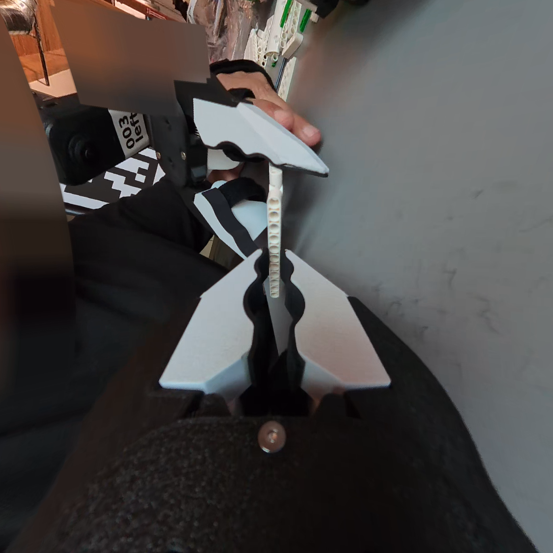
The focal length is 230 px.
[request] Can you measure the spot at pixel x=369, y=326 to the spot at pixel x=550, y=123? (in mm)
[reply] The Euclidean distance from the spot at pixel x=369, y=326 to the spot at pixel x=550, y=123 measures 75 mm.
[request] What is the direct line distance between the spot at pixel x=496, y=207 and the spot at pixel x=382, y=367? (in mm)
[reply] Measured in 3D, the distance from the spot at pixel x=496, y=207 to the spot at pixel x=382, y=367 is 61 mm.
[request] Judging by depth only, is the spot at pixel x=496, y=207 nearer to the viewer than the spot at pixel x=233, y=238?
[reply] yes
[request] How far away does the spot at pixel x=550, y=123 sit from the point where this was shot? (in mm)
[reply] As far as I can tell, the spot at pixel x=550, y=123 is 64 mm from the camera.
